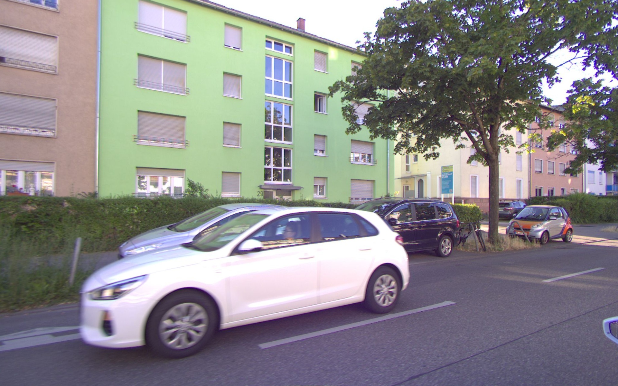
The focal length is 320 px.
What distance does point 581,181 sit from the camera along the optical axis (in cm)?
4254

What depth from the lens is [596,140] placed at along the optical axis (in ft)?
67.3

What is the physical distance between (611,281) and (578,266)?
186 centimetres

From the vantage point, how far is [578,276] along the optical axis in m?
6.62

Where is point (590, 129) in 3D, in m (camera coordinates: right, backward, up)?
(16.92, -19.23, 3.82)

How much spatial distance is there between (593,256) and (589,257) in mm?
307

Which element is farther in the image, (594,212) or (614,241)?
(594,212)

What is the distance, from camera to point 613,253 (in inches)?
389

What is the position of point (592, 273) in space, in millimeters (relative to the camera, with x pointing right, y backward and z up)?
(6138, -6912, -1640)

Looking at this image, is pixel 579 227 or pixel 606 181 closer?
pixel 579 227

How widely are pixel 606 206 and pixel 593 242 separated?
1952 cm

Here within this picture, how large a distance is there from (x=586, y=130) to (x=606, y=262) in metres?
15.4

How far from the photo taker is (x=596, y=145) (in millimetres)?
19573

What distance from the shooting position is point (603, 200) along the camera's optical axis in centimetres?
2714

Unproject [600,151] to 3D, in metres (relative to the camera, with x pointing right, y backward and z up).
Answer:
(18.13, -19.90, 2.66)

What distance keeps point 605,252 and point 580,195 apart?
19.1m

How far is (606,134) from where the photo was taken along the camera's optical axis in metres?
19.1

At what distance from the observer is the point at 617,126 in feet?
61.9

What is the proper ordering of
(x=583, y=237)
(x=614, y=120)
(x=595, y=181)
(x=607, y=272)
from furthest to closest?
(x=595, y=181), (x=614, y=120), (x=583, y=237), (x=607, y=272)

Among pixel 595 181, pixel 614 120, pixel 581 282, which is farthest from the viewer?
pixel 595 181

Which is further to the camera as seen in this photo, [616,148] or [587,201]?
[587,201]

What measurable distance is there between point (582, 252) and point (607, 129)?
46.1ft

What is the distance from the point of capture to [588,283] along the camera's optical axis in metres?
6.03
